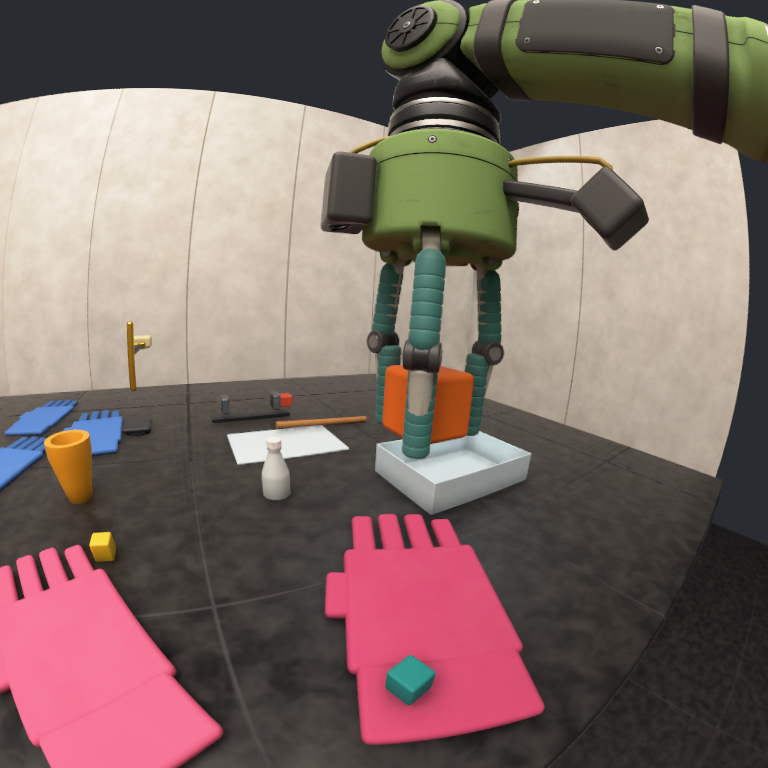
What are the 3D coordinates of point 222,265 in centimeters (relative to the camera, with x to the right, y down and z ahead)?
(-84.1, -61.7, 164.3)

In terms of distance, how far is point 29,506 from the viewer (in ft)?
1.49

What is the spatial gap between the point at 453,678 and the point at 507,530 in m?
0.37

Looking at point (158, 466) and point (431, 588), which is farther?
point (158, 466)

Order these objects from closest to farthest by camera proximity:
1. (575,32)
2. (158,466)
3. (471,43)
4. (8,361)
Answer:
(575,32) → (471,43) → (158,466) → (8,361)

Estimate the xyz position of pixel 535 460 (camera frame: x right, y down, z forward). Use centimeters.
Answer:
(45.0, 22.7, 97.1)

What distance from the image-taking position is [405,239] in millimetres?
157

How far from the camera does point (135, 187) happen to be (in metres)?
1.29

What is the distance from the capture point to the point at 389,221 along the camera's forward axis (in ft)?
0.48

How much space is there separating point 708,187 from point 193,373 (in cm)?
282.0

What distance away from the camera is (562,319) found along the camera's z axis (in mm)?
1920

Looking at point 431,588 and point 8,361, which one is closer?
point 431,588

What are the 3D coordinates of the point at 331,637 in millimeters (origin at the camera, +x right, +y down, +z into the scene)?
(-67, 325, 370)

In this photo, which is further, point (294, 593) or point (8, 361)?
point (8, 361)

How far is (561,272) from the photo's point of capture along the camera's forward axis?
1.89 meters

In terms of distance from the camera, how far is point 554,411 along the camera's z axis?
2.01m

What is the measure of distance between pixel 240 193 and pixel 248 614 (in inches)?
74.16

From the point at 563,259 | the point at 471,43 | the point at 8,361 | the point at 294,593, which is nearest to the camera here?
the point at 471,43

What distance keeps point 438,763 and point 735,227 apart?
206.6cm

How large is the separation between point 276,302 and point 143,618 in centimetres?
171.7

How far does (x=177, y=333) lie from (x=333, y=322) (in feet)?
2.93

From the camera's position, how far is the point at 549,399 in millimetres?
2043

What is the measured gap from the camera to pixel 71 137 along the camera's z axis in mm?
992
